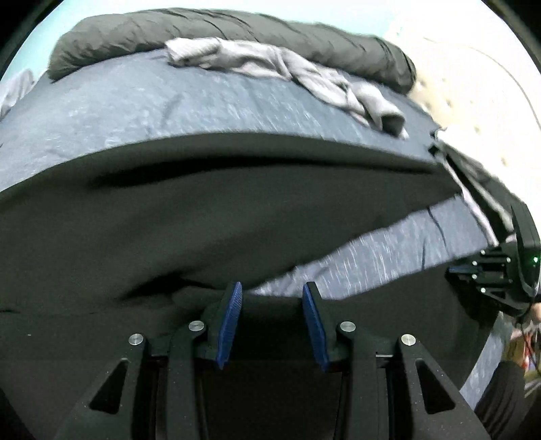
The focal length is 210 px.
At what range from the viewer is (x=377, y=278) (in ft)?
0.65

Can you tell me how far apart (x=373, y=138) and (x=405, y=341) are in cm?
42.2

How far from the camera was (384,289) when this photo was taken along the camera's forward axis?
18.8cm

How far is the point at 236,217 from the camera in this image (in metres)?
0.17

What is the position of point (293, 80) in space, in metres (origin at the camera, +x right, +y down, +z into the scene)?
(0.060, -0.409, 0.456)

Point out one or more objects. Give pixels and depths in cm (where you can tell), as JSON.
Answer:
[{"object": "crumpled light grey garment", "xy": [270, 64], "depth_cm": 43.4}, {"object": "dark grey duvet", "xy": [135, 34]}, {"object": "black garment", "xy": [168, 220], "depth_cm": 15.0}, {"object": "blue-grey bed sheet", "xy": [168, 108], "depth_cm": 25.1}]

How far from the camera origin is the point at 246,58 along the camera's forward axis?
39.0cm

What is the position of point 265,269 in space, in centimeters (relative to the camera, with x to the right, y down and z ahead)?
(-0.4, 2.9, 15.9)

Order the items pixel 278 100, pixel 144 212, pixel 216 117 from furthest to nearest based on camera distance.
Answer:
pixel 278 100 > pixel 216 117 > pixel 144 212

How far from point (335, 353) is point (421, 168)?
16.67 inches

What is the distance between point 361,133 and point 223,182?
33.2 cm

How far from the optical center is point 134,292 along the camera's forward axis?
0.12 m

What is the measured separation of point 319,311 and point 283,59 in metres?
0.62

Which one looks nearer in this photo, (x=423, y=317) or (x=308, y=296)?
(x=308, y=296)

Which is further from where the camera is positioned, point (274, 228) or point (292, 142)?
point (292, 142)

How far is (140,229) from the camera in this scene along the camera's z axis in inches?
5.47

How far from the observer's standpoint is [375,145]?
35.3 cm

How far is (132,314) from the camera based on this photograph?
11.0 centimetres
